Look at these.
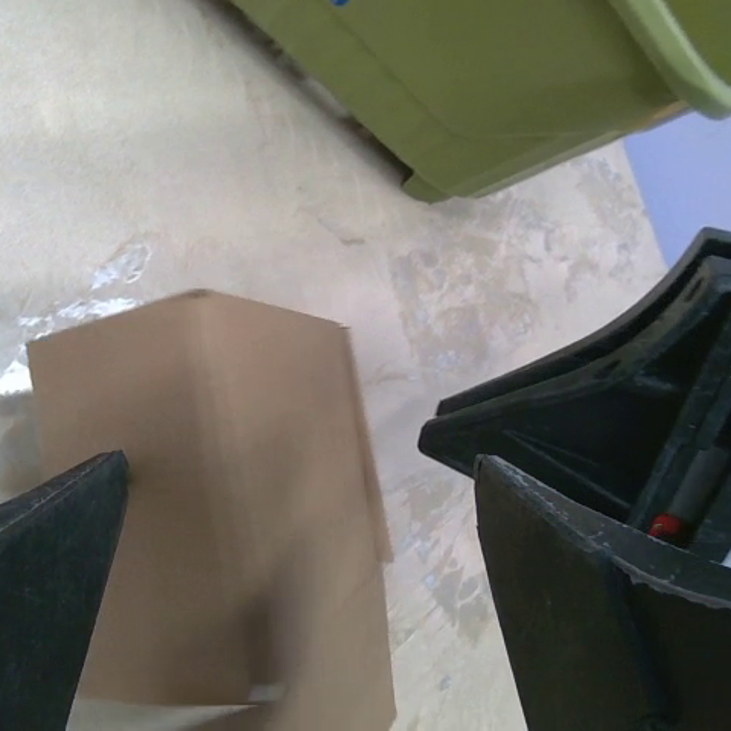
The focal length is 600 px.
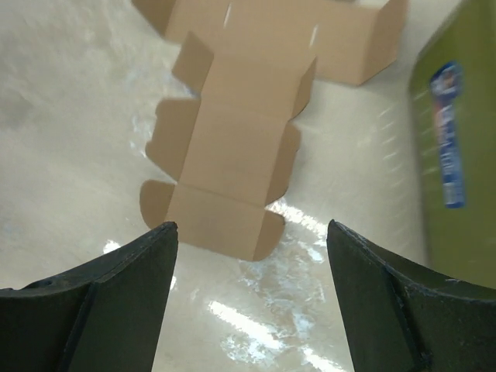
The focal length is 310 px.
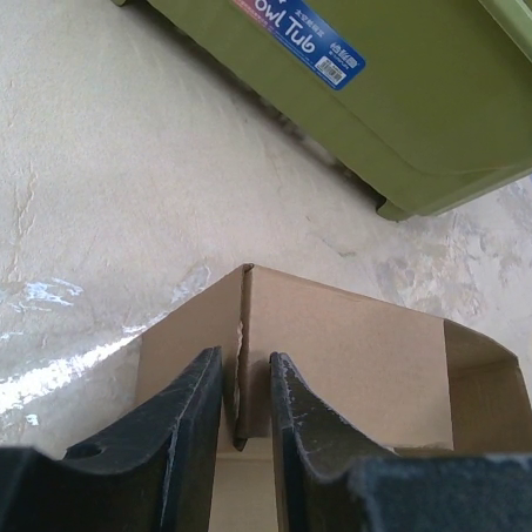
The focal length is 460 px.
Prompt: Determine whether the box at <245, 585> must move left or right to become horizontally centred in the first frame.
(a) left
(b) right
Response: b

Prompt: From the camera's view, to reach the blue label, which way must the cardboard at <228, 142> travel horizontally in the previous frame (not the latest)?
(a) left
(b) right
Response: b

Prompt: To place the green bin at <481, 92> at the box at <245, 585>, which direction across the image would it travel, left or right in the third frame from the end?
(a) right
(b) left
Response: b

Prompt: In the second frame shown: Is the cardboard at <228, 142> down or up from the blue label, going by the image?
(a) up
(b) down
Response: b

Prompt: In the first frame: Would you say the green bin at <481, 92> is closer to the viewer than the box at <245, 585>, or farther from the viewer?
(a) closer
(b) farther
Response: b

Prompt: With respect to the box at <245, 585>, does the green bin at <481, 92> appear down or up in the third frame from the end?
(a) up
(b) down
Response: a

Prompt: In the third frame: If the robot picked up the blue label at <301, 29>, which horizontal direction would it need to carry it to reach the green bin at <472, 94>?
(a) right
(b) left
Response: a

